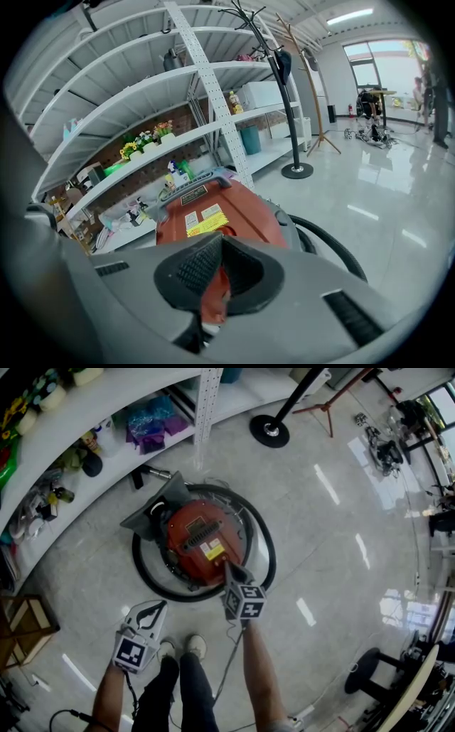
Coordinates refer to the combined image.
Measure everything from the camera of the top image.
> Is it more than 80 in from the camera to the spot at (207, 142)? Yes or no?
No.
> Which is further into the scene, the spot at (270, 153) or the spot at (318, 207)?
The spot at (270, 153).
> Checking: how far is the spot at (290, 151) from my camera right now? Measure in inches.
52.5 in.
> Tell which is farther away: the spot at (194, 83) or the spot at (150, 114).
The spot at (150, 114).
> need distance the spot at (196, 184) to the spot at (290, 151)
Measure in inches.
61.1 in.
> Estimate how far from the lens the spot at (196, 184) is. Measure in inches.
6.9 in.
